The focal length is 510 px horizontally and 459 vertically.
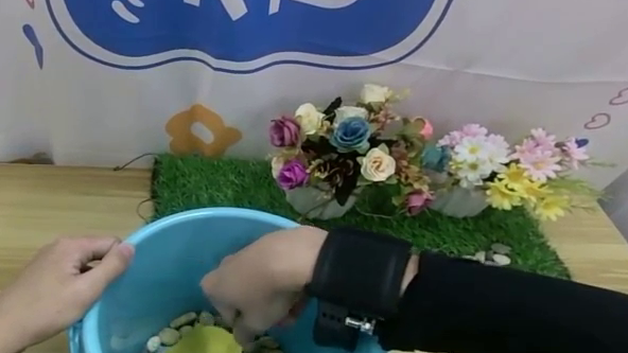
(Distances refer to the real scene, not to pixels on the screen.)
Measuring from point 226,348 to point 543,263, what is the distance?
41.1 centimetres

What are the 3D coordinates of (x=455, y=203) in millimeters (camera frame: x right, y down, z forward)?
(172, 38, 704)

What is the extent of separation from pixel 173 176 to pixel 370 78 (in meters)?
0.266

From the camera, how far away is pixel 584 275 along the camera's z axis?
2.272ft

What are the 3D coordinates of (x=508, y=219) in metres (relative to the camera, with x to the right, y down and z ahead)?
(0.241, 0.062, 0.735)

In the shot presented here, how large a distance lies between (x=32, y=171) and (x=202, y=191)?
237 mm

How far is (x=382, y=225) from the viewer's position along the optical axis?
68.1cm

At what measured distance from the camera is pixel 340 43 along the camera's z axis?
58.1 cm

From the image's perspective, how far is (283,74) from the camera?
0.595 m

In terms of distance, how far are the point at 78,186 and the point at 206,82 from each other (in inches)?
9.09

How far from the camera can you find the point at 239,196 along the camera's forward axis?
0.646 m

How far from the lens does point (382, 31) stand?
577 mm

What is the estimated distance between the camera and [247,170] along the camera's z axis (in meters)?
0.681

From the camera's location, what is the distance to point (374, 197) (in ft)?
2.305

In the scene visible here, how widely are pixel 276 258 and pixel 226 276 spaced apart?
0.172 ft

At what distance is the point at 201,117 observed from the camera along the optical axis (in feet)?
2.006

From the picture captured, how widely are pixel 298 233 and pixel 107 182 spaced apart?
15.29 inches

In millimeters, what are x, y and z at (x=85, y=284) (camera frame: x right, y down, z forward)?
(-149, 80, 314)
